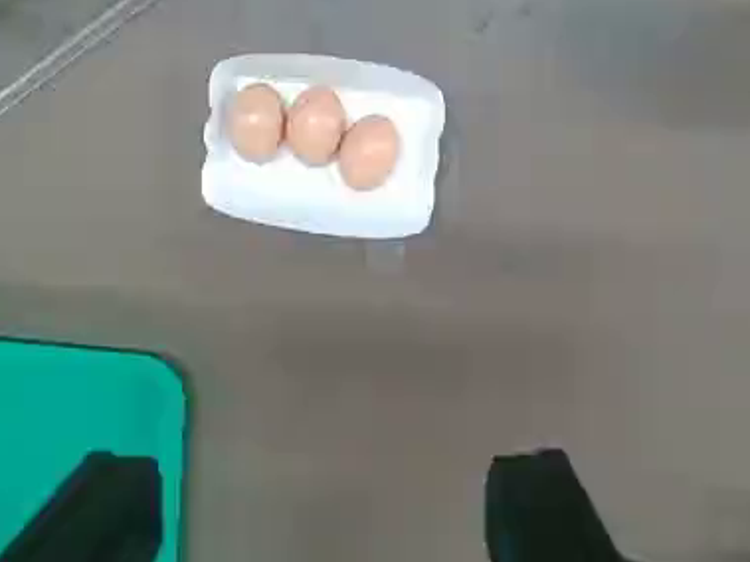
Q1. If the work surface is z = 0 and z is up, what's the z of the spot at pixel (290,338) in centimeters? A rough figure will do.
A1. approximately 0 cm

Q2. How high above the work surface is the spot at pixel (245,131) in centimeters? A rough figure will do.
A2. approximately 4 cm

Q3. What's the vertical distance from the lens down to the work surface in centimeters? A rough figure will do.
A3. approximately 59 cm

